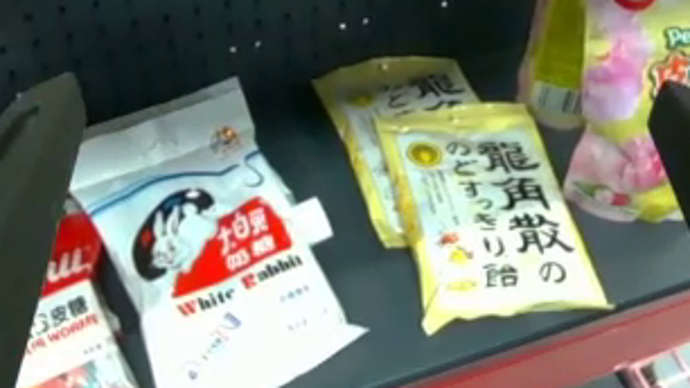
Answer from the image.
Q1. Estimate the distance between the camera and the white bag at (219, 271).
A1. About 0.495 metres.

Q2. Find the distance between the yellow-printed packet at (499, 215) and the camera.
A2. About 0.551 metres.

Q3. Work out how far the surface at (246, 7) is from the camera's viewpoint.
A3. About 0.587 metres.

Q4. Which of the surface at (632, 357) and the surface at (429, 12) is at the front, depth-wise?
A4. The surface at (632, 357).

Q5. Figure out the depth difference between the surface at (113, 104) and the closer surface at (120, 312)
A5. About 0.095 metres.

Q6. Guess how far the surface at (397, 346) is from the lens.
A6. About 0.508 metres.

